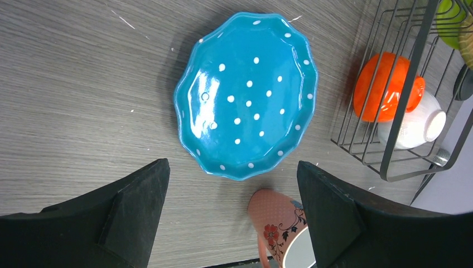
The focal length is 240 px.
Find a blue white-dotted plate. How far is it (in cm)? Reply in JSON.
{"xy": [248, 94], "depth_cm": 29.0}
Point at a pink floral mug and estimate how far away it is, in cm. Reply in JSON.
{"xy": [276, 223], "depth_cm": 30.2}
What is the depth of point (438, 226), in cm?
4.7
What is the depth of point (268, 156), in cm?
33.3
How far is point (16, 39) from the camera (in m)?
0.181
